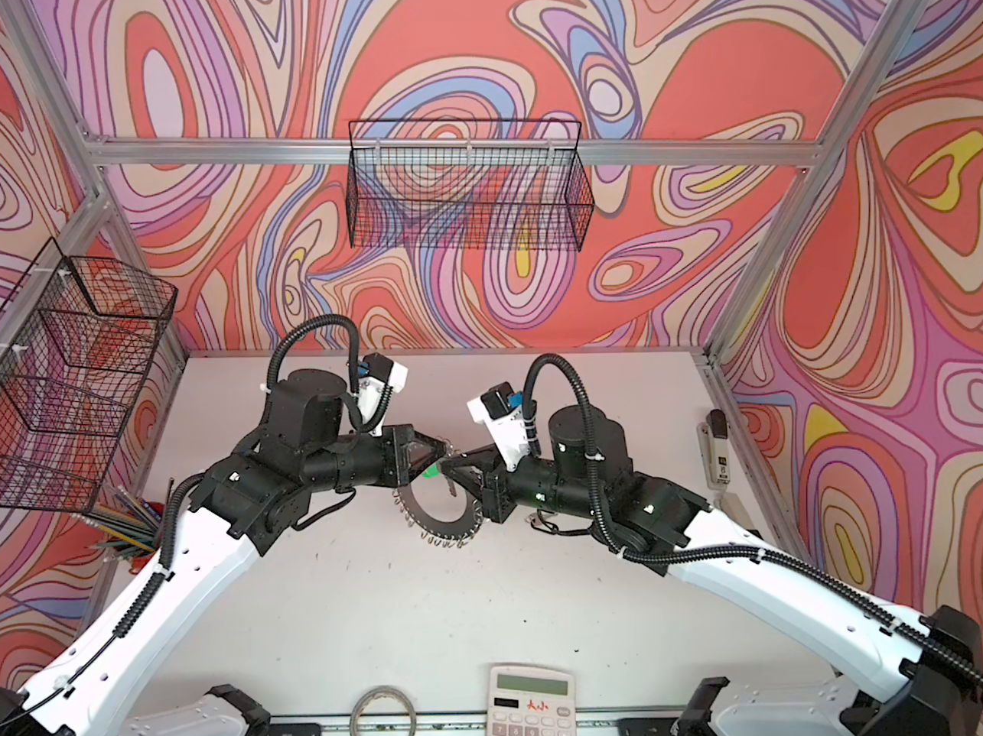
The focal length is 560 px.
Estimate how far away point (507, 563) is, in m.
0.927
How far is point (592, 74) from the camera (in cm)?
87.1
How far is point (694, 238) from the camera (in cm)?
107.7
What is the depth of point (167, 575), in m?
0.440
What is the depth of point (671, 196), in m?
1.028
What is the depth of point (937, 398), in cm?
73.1
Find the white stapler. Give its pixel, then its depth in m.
(715, 431), 1.057 m
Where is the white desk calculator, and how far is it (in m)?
(531, 729), 0.750 m
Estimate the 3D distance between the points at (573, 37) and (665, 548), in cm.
75.0
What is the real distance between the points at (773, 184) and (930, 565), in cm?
65.7
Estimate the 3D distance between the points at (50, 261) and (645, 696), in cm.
106.6
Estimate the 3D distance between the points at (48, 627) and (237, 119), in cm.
83.5
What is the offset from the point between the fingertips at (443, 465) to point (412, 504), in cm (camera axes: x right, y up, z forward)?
-4.0, -5.8, 5.3
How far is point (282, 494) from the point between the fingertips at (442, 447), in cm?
23.6
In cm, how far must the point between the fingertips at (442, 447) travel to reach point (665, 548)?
27.3
